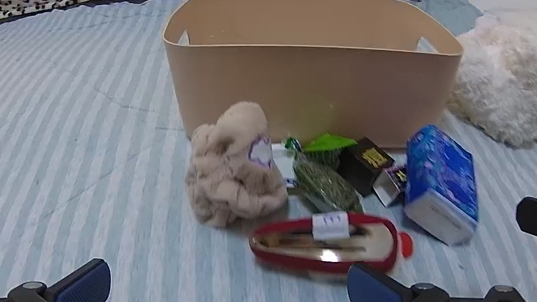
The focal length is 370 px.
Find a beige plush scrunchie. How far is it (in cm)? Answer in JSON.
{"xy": [234, 170], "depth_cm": 24.8}
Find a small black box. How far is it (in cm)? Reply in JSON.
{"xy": [368, 162], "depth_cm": 30.4}
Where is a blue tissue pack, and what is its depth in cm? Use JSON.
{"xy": [442, 182], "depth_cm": 25.9}
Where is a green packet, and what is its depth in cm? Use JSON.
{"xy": [325, 184], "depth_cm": 27.8}
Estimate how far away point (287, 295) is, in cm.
24.8
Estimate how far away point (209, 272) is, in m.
0.262
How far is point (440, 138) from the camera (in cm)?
29.1
